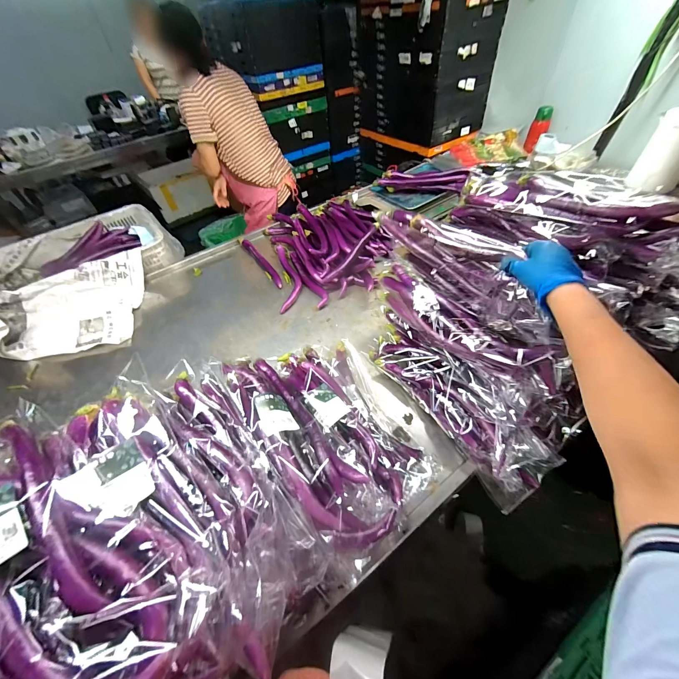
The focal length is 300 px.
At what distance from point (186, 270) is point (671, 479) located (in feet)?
3.994

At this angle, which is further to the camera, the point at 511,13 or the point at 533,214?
the point at 511,13

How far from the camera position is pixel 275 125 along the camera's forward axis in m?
1.596

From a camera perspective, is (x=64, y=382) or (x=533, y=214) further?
(x=64, y=382)

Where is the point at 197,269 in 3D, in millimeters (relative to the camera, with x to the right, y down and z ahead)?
(-496, -245, 1052)

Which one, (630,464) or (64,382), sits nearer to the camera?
(630,464)

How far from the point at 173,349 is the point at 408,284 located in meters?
0.632

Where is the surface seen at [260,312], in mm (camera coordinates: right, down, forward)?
(-233, -80, 895)

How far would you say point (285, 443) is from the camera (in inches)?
18.26

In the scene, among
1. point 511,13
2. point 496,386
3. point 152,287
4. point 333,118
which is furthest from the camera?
point 333,118

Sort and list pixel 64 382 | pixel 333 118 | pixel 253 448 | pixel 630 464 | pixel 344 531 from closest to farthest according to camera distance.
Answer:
pixel 630 464
pixel 344 531
pixel 253 448
pixel 64 382
pixel 333 118

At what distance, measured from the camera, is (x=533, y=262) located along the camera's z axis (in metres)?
0.399

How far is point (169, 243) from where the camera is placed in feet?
3.539

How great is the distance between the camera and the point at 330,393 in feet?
1.916

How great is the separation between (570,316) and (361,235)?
29.49 inches

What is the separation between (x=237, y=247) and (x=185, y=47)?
2.256 ft

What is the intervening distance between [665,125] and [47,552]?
6.288 feet

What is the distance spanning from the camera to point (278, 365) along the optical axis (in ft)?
2.291

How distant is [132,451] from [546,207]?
76.3 cm

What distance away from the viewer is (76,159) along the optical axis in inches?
78.58

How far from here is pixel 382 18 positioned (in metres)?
1.414

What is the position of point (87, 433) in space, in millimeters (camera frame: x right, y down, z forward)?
(-323, 121, 388)

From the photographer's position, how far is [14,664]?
23.0cm
